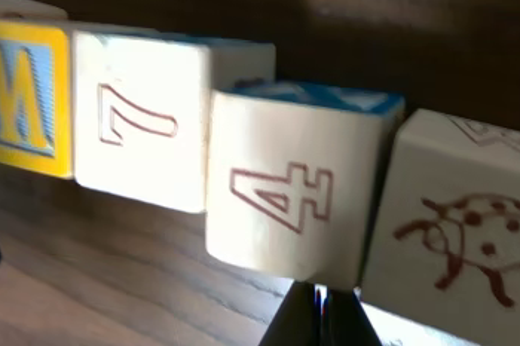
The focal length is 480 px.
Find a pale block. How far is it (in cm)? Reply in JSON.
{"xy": [302, 134], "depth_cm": 7.5}
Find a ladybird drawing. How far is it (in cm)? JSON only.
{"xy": [486, 230], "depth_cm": 6.8}
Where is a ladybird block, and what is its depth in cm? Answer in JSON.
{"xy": [496, 202], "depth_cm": 6.8}
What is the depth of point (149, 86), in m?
0.084
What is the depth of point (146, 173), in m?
0.087
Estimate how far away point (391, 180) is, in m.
0.072
